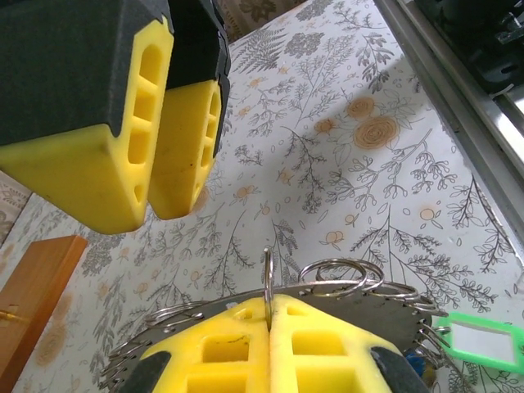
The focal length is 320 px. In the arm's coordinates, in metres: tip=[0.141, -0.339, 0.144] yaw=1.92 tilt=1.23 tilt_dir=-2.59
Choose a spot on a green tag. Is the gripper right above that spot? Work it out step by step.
Green tag: at (483, 341)
Spot straight below the gripper: (384, 388)
Offset right in the image ~ 0.055 m
Offset up in the image ~ 0.012 m
Image right, in the arm's axes = (cos(yaw), sin(yaw)) = (cos(1.92), sin(1.92)) = (-0.342, 0.940)
Image up, in the arm's axes = (-sin(yaw), cos(yaw)) = (-0.940, -0.342)
Move = offset right * image right + offset up * image up = 0.055 * (-0.342, 0.940) + 0.012 * (-0.940, -0.342) = (-0.030, 0.048) m
Target = tip + move = (0.141, -0.339) + (-0.030, 0.048) = (0.111, -0.291) m
Length of the move = sqrt((-0.030)**2 + 0.048**2) = 0.057 m
Lined up (within 0.02 m)? 0.057 >= 0.02, so no
